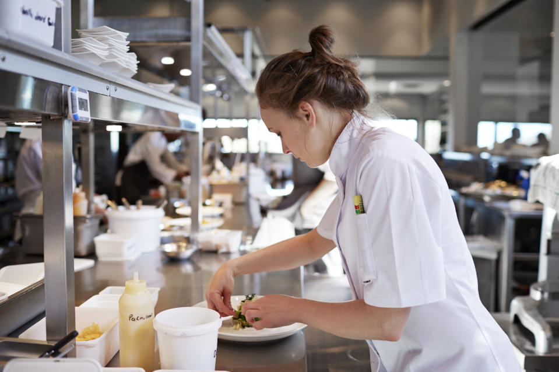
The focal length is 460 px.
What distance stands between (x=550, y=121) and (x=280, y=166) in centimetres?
574

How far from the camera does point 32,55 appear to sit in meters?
0.74

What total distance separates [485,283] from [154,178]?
391 cm

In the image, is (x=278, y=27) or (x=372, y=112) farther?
(x=278, y=27)

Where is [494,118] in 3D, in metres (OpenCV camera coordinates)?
(3.13, -0.99, 6.78)

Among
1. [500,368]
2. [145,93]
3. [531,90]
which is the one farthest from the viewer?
[531,90]

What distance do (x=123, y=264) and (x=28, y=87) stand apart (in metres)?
1.27

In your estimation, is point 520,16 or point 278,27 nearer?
point 520,16

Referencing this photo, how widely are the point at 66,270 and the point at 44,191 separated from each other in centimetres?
16

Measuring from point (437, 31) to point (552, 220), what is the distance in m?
6.08

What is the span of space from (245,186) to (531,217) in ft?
8.05

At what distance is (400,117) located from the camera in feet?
49.8

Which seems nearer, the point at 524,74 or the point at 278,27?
the point at 524,74

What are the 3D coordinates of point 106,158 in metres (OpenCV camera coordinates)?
(-2.47, -0.40, 6.66)

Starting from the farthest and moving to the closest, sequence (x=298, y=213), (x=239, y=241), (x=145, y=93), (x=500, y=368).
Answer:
(x=298, y=213)
(x=239, y=241)
(x=145, y=93)
(x=500, y=368)

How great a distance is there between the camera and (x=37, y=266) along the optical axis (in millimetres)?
1460

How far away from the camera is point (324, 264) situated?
123 inches

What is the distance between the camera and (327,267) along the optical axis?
3.10 meters

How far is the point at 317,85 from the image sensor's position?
1.04 meters

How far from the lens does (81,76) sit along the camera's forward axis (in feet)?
3.05

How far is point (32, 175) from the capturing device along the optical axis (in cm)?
390

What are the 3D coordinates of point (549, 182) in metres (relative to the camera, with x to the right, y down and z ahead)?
(1.33, -0.02, 2.28)

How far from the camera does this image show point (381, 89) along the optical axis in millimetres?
12992
